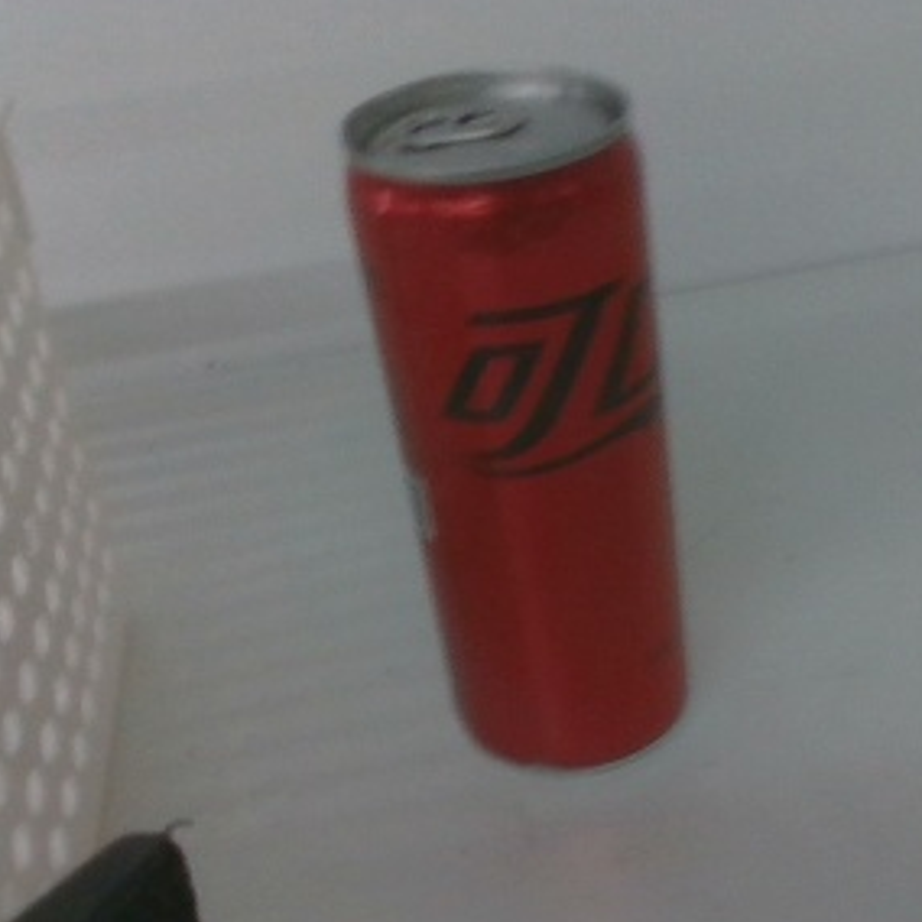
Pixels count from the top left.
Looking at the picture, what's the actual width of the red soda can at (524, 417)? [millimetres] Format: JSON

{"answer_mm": 52}

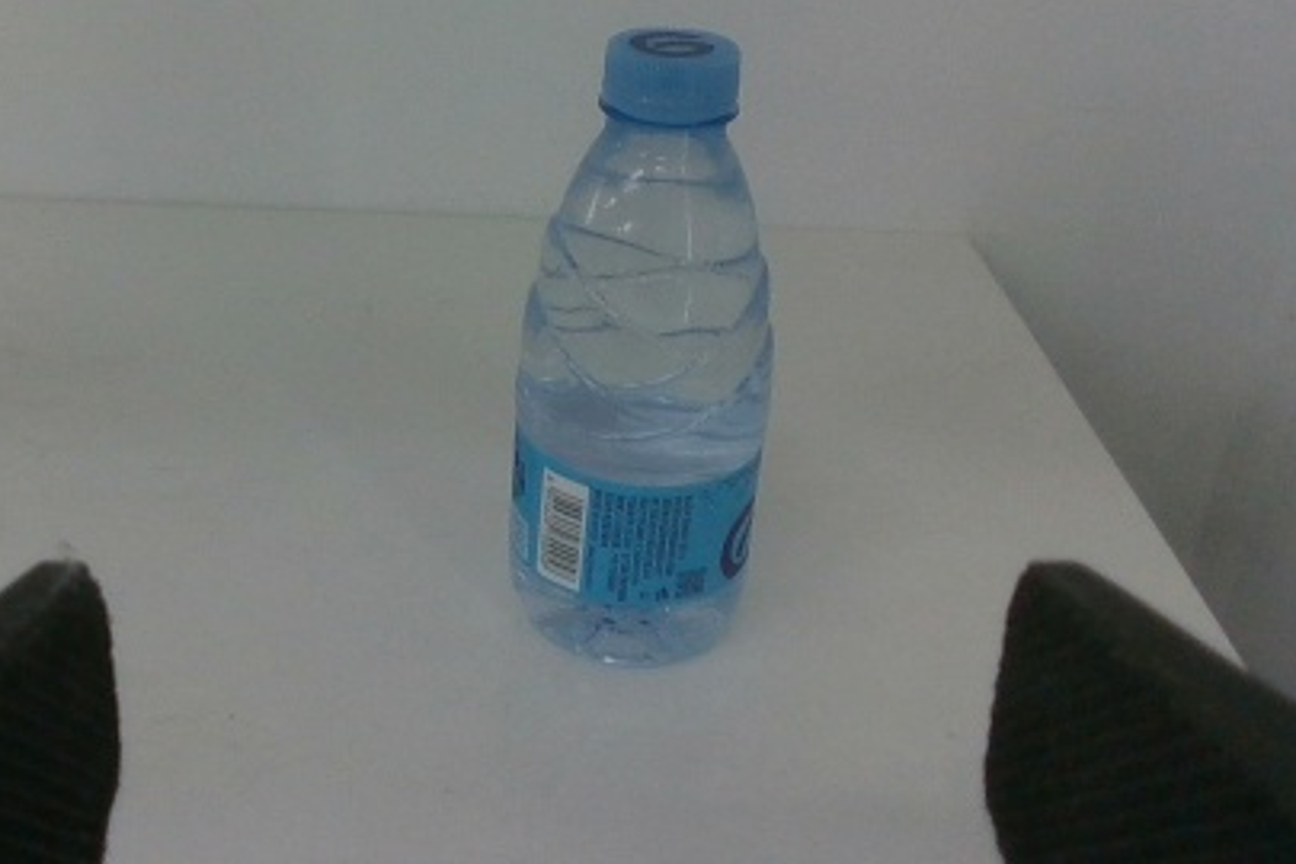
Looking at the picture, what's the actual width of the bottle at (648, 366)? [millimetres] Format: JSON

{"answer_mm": 63}

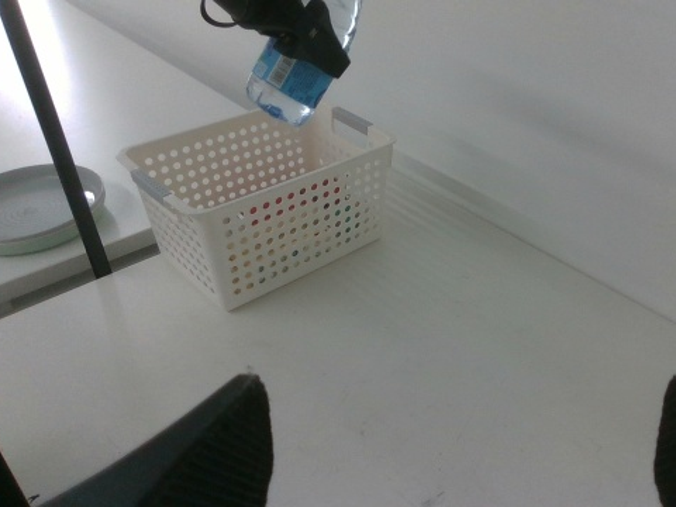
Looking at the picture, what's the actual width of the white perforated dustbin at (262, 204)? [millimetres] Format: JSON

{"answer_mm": 289}

